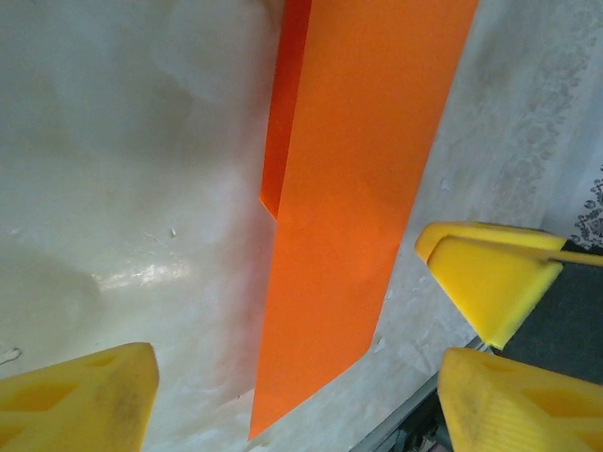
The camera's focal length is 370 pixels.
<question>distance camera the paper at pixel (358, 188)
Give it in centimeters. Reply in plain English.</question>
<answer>From the lens, the paper at pixel (358, 188) is about 14.8 cm away.</answer>
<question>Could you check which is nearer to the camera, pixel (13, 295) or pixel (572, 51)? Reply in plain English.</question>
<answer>When pixel (13, 295) and pixel (572, 51) are compared by distance to the camera, the closer is pixel (13, 295).</answer>
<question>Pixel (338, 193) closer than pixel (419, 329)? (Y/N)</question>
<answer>Y</answer>
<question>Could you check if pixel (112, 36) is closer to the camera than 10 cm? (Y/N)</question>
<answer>Y</answer>
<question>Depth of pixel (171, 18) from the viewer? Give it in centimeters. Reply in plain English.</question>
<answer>In camera coordinates, pixel (171, 18) has a depth of 8.6 cm.</answer>
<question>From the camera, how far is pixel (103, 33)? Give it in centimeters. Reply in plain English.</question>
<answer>Pixel (103, 33) has a depth from the camera of 7.7 cm.</answer>
